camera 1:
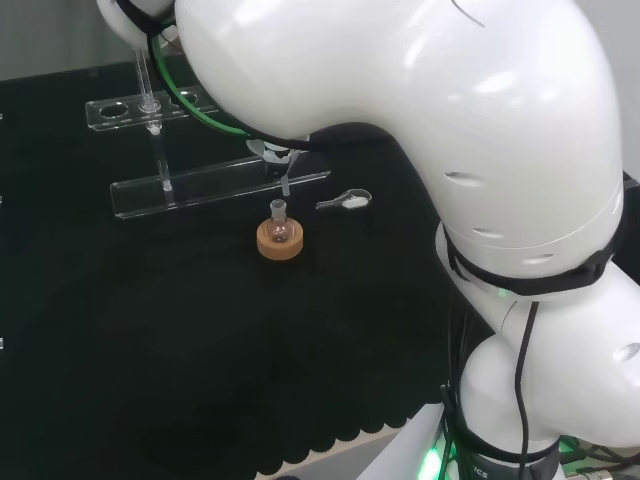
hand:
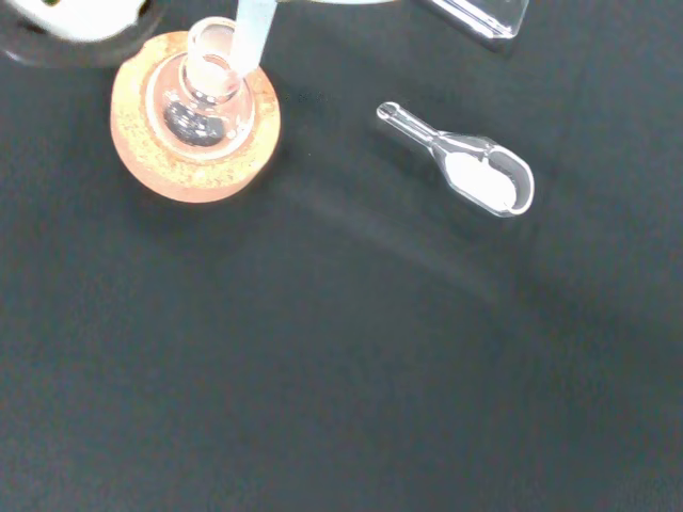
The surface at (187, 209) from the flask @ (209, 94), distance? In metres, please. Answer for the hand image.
0.069
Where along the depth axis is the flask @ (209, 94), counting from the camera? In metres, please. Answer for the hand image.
0.285
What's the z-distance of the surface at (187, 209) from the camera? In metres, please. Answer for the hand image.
0.331
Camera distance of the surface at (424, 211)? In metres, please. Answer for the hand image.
0.381
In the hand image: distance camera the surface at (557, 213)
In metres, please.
0.416
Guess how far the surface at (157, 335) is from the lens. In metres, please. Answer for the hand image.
0.315
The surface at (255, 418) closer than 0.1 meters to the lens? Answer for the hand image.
no
